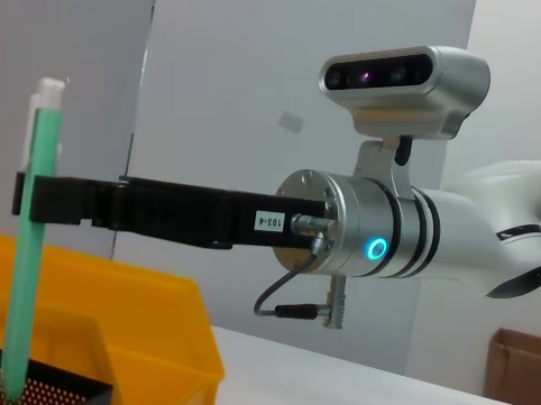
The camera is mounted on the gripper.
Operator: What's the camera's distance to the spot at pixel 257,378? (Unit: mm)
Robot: About 675 mm.
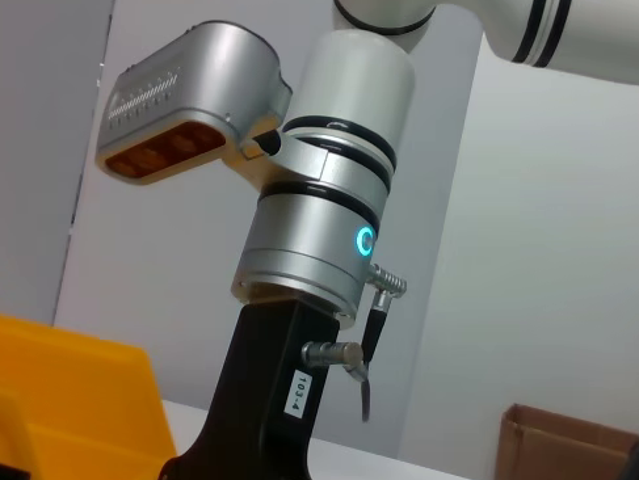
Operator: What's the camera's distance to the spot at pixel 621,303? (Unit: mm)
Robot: About 2995 mm.
